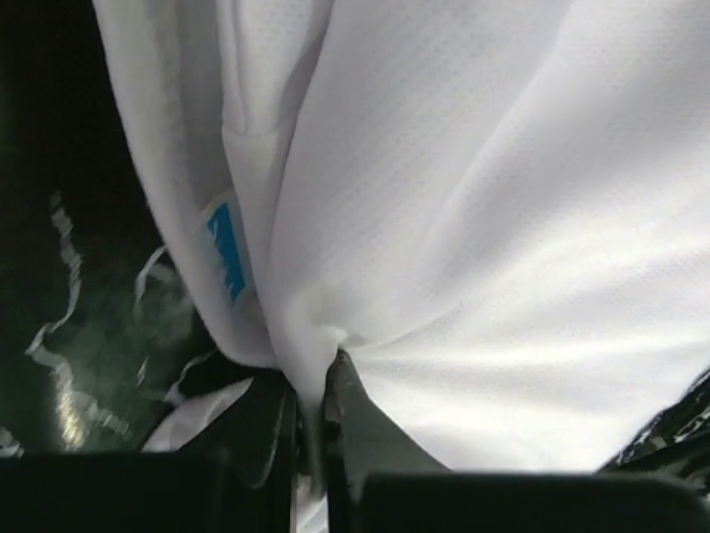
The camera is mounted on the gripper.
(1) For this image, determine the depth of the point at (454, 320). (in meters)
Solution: 0.155 m
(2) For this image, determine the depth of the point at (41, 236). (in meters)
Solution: 0.109 m
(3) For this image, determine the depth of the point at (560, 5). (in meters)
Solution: 0.116 m
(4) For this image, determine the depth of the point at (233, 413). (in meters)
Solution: 0.097 m
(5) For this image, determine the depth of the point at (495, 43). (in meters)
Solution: 0.113 m
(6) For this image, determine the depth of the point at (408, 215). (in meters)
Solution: 0.130 m
